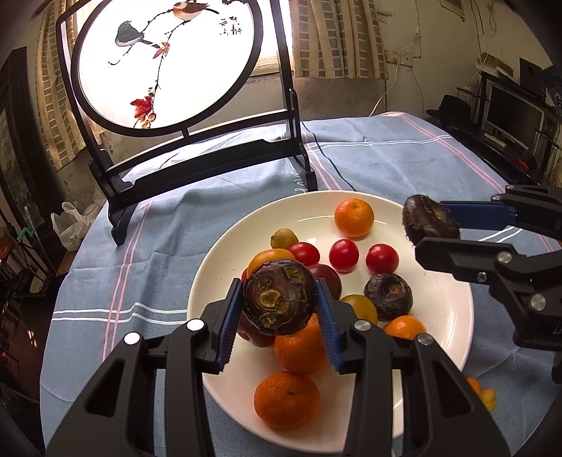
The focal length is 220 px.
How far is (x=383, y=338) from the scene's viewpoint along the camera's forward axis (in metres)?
0.066

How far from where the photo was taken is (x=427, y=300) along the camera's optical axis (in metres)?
0.161

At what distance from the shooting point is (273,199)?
31.8 cm

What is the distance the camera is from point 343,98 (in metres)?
0.881

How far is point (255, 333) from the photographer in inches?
5.61

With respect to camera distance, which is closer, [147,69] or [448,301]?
[448,301]

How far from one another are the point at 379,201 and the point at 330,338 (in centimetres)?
19.4

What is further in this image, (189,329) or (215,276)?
(215,276)

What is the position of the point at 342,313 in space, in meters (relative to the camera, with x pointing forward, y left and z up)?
(0.086, -0.028, -0.035)

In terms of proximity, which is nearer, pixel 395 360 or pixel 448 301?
pixel 395 360

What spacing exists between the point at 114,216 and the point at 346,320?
15.14 inches

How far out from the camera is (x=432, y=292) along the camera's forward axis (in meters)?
0.163

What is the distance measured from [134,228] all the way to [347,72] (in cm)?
90.9

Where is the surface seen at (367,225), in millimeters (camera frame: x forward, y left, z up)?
(212, -93, 6)

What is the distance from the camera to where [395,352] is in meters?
0.063

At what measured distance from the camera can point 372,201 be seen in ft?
0.761

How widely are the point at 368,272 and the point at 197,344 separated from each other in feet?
0.577
